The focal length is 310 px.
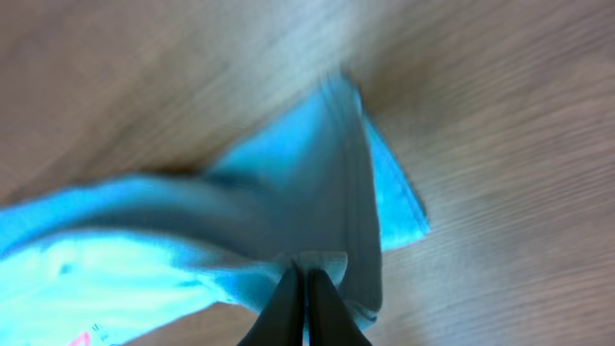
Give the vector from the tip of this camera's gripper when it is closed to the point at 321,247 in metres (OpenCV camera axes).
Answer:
(0.015, 0.030, 0.173)

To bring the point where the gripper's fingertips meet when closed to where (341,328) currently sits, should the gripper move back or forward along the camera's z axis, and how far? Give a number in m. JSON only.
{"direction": "back", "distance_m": 0.035}

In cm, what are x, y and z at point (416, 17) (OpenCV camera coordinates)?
(7.6, -10.5, 21.0)

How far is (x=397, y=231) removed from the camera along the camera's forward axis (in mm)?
274

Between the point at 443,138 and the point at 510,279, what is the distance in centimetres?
15.0

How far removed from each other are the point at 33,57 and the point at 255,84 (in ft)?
0.63

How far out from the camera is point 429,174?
9.90 inches

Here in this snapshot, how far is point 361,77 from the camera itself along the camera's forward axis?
0.23m

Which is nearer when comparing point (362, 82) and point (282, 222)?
point (362, 82)

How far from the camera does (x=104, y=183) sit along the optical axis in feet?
0.98

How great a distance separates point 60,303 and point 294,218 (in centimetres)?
30.1

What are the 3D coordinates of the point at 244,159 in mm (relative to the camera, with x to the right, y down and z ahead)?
(-52, -11, 268)

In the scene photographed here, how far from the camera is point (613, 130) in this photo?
22.0cm

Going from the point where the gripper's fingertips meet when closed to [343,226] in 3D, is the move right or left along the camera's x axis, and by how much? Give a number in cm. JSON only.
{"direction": "right", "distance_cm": 3.3}

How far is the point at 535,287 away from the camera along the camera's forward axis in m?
0.28

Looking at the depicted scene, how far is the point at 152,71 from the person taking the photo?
25.0 cm

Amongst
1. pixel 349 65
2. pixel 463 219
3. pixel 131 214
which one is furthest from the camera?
pixel 131 214

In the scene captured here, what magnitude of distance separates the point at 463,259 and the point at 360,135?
149 mm

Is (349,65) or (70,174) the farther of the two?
(70,174)

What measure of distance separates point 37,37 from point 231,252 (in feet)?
0.79

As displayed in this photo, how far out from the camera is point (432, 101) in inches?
9.03

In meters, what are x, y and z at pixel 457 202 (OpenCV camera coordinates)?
(0.127, 0.025, 0.257)

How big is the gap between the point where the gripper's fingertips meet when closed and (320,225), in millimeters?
173

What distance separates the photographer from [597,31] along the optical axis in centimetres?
19.9

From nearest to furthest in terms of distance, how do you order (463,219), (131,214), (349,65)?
1. (349,65)
2. (463,219)
3. (131,214)

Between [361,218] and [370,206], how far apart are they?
13 mm
